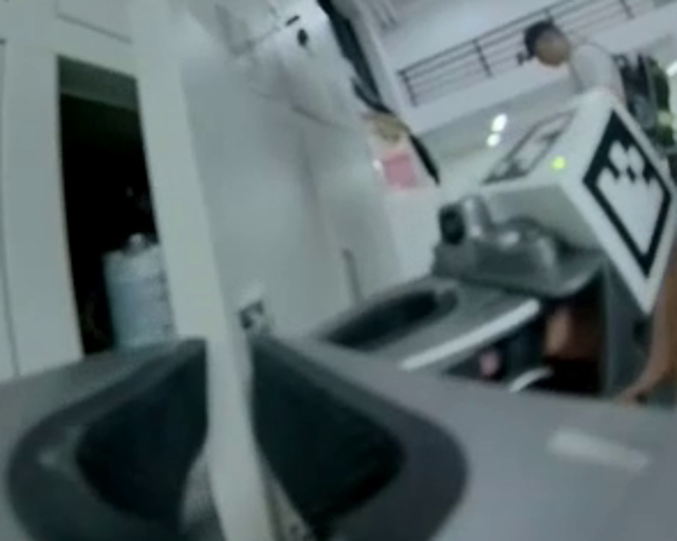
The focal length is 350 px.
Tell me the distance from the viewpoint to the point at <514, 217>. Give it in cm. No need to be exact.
16 cm.

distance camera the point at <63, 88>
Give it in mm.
146 mm.

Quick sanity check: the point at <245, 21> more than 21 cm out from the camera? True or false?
True.

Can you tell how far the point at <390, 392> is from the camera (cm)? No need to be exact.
8 cm.

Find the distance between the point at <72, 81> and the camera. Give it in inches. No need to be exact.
6 in.

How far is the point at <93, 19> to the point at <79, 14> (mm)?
10 mm.

